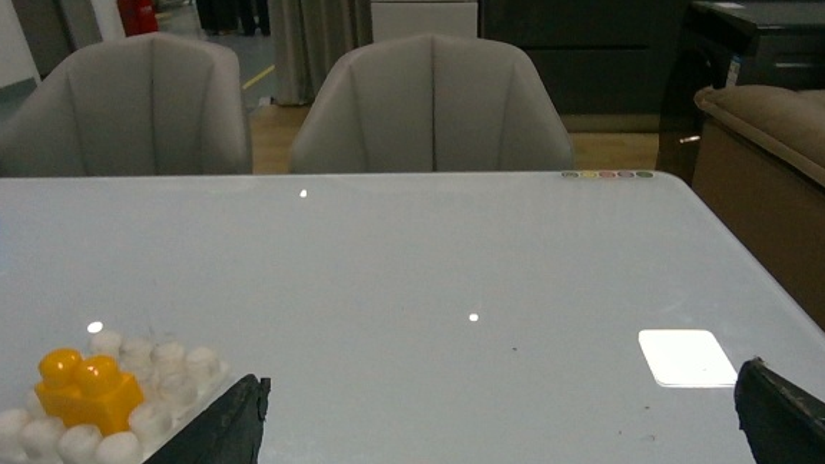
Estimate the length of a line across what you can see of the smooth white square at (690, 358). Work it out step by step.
Real size ≈ 7.5 cm
Edge pixels: (645, 358), (728, 358)
Apparent size = 728 − 645 = 83 px
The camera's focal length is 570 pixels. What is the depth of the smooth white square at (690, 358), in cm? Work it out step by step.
Depth = focal length × real size ÷ apparent size = 570 × 7.5 ÷ 83 = 51.5 cm
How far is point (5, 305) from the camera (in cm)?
59.9
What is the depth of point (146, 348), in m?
0.48
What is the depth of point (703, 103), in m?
1.62
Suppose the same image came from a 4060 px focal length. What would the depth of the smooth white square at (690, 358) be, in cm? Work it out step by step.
Depth = focal length × real size ÷ apparent size = 4060 × 7.5 ÷ 83 = 366.9 cm
